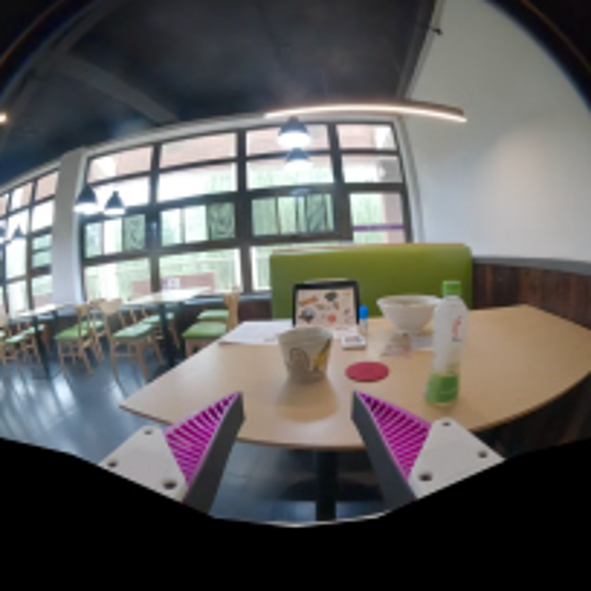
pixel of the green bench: 378,267
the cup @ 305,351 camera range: 42.5 cm
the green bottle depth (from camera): 31.0 cm
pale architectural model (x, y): not visible
